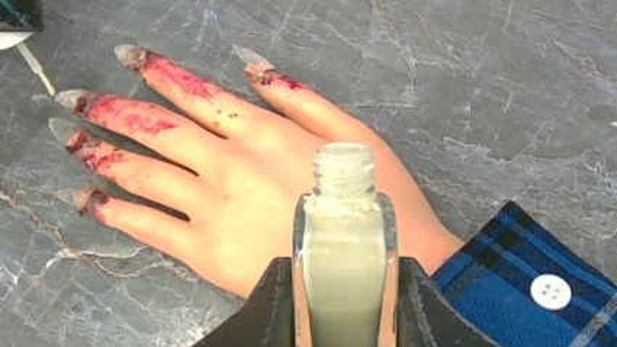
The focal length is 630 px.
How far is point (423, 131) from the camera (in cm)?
27.7
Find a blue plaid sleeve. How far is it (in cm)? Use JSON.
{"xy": [588, 343], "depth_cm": 18.8}
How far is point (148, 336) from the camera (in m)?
0.241
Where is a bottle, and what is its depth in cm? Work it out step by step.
Pixel: (344, 234)
Endpoints: (293, 266), (397, 266)
Apparent span = 397 − 293 = 104 px
Real span ≈ 1.9 cm
Distance from the camera = focal length × real span / apparent span = 630 × 1.9 / 104 = 11.5 cm
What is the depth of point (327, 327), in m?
0.122
